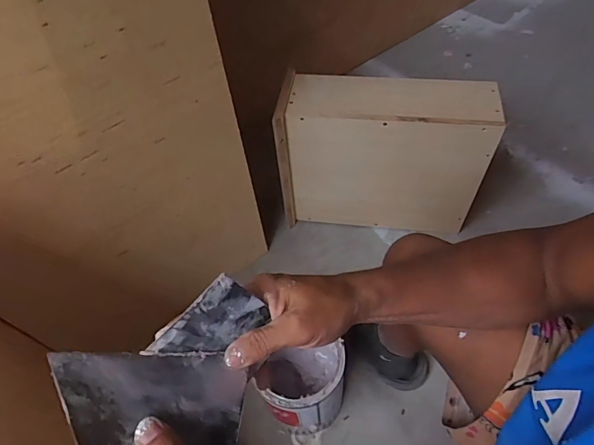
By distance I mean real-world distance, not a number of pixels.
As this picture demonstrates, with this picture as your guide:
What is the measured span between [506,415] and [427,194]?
0.587 meters

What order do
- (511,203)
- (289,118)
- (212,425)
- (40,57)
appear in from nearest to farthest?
1. (212,425)
2. (40,57)
3. (289,118)
4. (511,203)

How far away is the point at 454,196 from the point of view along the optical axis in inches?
38.14

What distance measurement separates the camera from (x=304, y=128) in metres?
0.856

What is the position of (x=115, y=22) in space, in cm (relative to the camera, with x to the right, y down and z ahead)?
(-21.5, -23.7, 49.0)

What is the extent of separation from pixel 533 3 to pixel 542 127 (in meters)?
0.867

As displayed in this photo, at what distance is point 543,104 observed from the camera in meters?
1.378

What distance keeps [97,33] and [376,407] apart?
79.5cm

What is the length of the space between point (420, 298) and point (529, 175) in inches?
37.85

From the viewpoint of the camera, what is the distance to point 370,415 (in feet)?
2.717

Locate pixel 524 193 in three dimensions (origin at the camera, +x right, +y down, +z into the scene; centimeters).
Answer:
(60.2, -7.7, 109.6)

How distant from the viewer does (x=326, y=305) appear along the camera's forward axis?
33.3cm

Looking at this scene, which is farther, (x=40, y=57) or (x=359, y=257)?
(x=359, y=257)

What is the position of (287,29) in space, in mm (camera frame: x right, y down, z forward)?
(-35, -689, 1476)

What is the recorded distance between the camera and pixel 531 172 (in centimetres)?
117.2

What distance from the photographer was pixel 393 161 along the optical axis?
91.4 cm

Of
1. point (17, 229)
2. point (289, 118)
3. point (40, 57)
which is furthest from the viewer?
point (289, 118)

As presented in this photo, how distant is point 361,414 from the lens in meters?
0.830

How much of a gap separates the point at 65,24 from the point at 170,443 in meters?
0.450

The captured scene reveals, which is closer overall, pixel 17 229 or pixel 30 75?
pixel 30 75

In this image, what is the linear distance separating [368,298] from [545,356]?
9.28 inches

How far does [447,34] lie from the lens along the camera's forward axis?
1659 millimetres

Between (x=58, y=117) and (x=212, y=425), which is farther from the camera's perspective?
(x=58, y=117)
